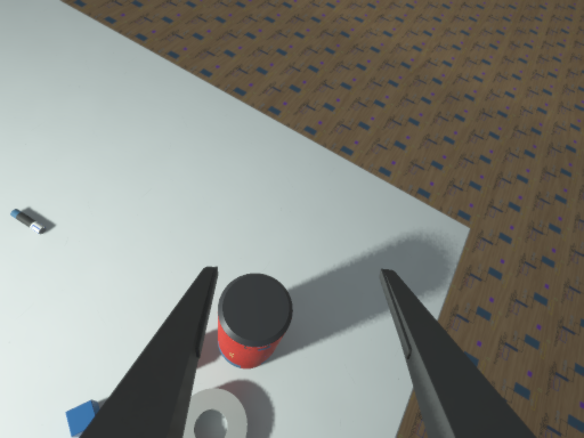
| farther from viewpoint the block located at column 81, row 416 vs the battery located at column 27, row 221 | The battery |
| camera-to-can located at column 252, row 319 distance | 32 cm |
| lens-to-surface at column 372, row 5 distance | 231 cm |
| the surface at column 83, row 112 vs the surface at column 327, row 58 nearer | The surface at column 83, row 112 |
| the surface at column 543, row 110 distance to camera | 207 cm |
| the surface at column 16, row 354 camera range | 39 cm |
